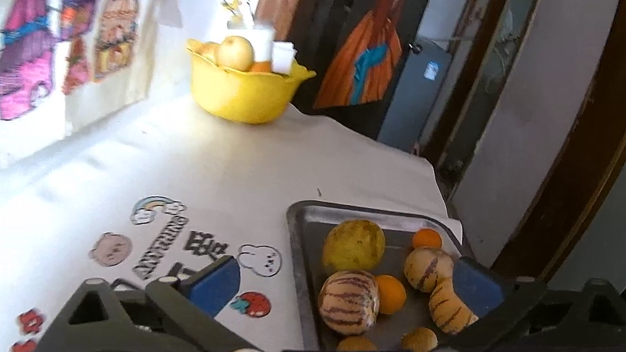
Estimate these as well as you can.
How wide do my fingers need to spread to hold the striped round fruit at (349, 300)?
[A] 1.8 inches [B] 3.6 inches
[A]
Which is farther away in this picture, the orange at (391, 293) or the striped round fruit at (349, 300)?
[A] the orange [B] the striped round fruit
[A]
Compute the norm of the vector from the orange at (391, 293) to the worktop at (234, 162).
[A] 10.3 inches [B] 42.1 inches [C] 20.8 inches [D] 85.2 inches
[A]
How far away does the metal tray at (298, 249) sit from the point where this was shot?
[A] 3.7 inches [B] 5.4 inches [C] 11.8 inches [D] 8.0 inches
[C]
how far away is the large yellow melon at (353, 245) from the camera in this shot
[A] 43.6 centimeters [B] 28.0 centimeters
[B]
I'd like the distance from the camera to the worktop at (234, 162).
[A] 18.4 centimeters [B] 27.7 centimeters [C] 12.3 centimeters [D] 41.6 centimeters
[D]
